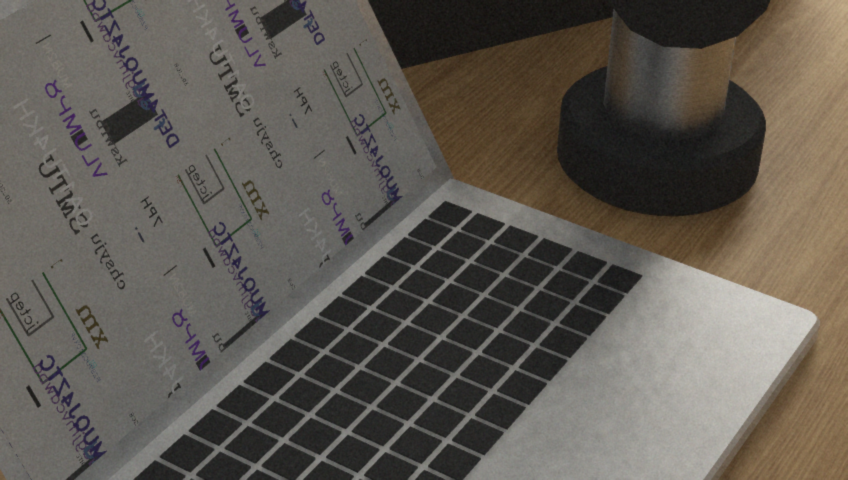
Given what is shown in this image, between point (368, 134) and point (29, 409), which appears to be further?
point (368, 134)

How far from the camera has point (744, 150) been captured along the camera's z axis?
85.4cm

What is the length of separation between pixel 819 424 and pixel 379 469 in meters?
0.199

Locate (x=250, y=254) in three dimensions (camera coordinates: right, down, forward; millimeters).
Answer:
(-78, 7, 753)

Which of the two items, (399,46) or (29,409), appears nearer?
(29,409)

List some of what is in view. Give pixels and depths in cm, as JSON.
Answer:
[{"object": "laptop", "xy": [323, 275], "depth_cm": 78.6}]

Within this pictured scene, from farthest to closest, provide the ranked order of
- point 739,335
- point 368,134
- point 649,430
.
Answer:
point 368,134 > point 739,335 > point 649,430

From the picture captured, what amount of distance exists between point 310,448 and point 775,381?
0.688 ft

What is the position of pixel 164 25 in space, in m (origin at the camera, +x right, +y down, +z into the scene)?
(-0.114, -0.095, 0.737)

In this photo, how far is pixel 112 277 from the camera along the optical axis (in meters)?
0.695

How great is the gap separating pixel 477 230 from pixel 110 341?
21.2 cm

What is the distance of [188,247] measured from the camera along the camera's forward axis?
72.7cm

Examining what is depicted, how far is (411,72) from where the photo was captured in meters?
0.974

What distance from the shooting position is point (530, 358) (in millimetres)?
746

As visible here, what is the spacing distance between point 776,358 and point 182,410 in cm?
26.6

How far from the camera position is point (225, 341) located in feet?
2.410

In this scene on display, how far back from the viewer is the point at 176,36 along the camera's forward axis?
74.1 centimetres

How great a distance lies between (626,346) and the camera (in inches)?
29.79
